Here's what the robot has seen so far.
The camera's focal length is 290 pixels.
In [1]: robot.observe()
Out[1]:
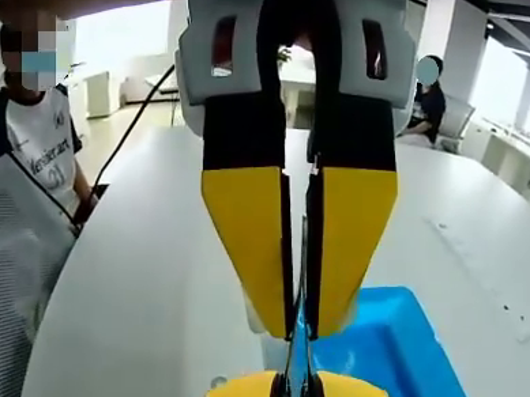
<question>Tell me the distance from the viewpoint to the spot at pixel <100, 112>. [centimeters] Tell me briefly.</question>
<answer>About 363.9 cm.</answer>
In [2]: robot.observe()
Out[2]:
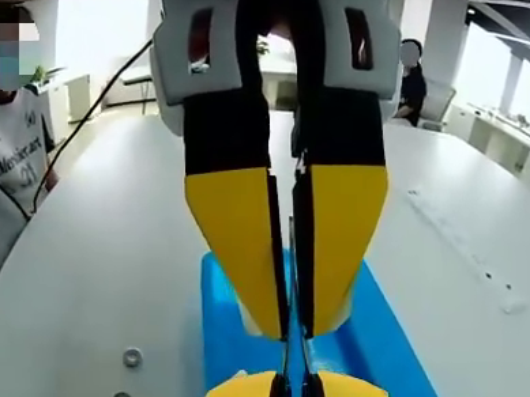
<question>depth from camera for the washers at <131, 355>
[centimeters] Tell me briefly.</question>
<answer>Roughly 17.6 cm from the viewpoint.</answer>
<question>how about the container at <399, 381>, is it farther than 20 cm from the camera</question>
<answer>No</answer>
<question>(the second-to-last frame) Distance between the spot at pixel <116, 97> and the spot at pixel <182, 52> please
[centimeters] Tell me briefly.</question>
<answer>469.0 cm or so.</answer>
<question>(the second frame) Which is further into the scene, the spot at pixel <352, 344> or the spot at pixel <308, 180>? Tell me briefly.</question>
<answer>That would be the spot at pixel <352, 344>.</answer>
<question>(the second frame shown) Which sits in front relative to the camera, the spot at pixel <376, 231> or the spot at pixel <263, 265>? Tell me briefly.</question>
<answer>The spot at pixel <263, 265> is closer to the camera.</answer>
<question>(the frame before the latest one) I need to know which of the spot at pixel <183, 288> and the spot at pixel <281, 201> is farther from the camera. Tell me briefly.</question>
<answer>Probably the spot at pixel <183, 288>.</answer>
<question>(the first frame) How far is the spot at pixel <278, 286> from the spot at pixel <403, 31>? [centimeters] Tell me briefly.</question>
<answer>About 9.2 cm.</answer>
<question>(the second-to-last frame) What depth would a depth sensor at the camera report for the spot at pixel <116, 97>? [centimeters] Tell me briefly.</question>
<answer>The camera is 386.0 cm from the spot at pixel <116, 97>.</answer>
